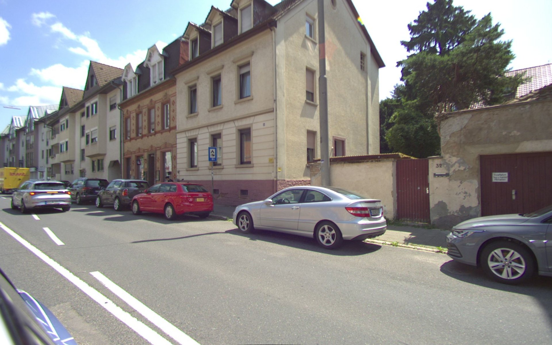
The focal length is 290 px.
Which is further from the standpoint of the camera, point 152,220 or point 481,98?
point 481,98

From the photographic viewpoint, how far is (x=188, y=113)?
1804 centimetres

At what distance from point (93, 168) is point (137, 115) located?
481 inches

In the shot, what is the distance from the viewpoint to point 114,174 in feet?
92.0

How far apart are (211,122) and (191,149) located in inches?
108

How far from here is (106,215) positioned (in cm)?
1259

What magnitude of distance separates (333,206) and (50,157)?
50.3 meters

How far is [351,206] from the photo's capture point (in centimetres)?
617

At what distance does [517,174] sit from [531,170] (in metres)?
0.28

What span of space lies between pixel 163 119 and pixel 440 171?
696 inches

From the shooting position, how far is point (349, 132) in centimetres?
1829

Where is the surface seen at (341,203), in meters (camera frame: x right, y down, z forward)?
(1.52, 0.69, 6.31)

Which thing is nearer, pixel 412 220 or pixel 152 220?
pixel 412 220

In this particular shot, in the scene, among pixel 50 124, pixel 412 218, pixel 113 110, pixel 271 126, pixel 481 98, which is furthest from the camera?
pixel 50 124

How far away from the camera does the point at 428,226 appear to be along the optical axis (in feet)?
28.2

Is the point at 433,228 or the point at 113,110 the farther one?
the point at 113,110

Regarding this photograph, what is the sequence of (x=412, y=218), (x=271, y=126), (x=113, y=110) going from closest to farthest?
(x=412, y=218) → (x=271, y=126) → (x=113, y=110)

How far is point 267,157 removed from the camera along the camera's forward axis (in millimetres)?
13216

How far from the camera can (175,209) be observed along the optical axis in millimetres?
10441

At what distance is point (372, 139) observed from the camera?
21.4 meters

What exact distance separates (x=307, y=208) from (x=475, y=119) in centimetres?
533

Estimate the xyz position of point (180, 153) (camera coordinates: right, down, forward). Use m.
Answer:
(-5.85, -1.14, 18.40)

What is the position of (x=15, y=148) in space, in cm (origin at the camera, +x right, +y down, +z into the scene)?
(-4939, -427, 5523)
